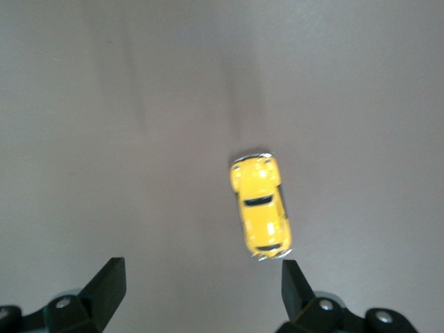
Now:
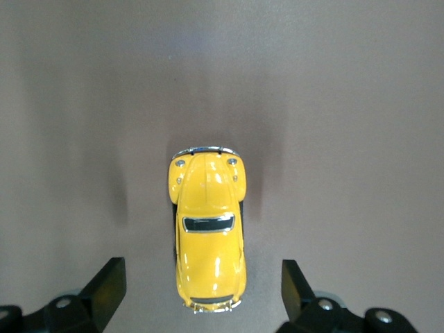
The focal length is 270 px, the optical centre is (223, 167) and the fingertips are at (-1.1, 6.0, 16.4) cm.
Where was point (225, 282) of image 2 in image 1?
[274, 235]
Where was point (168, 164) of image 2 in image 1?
[229, 169]
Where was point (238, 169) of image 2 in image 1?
[272, 166]
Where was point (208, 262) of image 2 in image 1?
[261, 224]
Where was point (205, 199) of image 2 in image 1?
[254, 187]
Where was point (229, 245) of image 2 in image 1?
[273, 212]
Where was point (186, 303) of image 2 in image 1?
[253, 254]
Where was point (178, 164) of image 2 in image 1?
[235, 168]
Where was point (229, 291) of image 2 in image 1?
[278, 240]
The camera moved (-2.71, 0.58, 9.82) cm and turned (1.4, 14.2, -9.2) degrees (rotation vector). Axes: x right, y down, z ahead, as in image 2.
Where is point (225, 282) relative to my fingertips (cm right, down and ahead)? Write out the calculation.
In image 1: (274, 235)
Lens distortion: small
Without the rotation = (274, 235) rotated by (-1.4, -14.2, 9.2) degrees = (195, 243)
Disparity in y = 243 - 282 = -39 px
Pixels from centre = 243 - 167 = 76 px
Depth = (focal length × move down - pixels from centre × move ahead) / disparity = (270 × 0.58 - 76 × 9.82) / (-39) = (156.6 - 746.32) / (-39) = -589.72 / (-39) = 15.1 cm
Right of the camera = (x - centre x) × depth / focal length = (225 - 223) × 15.1 / 270 = 0.1 cm
Down from the camera = (y - centre y) × depth / focal length = (282 - 167) × 15.1 / 270 = 6.4 cm
From the fingertips = (right, down, depth) - fingertips = (0.1, 6.4, 15.1) - (-1.1, 6.0, 16.4) = (1.2, 0.4, -1.3) cm
Would the fingertips close on that exact spot? yes
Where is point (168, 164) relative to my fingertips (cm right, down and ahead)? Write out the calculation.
In image 1: (229, 169)
Lens distortion: small
Without the rotation = (229, 169) rotated by (-1.4, -14.2, 9.2) degrees = (160, 171)
Disparity in x = 160 - 168 = -8 px, too small to triangulate
Depth ≈ 17.0 cm
Right of the camera = (x - centre x) × depth / focal length = (168 - 223) × 17.0 / 270 = -3.5 cm
Down from the camera = (y - centre y) × depth / focal length = (164 - 167) × 17.0 / 270 = -0.2 cm
From the fingertips = (right, down, depth) - fingertips = (-3.5, -0.2, 17.0) - (-1.1, 6.0, 16.4) = (-2.4, -6.2, 0.6) cm
Would the fingertips close on that exact spot? no
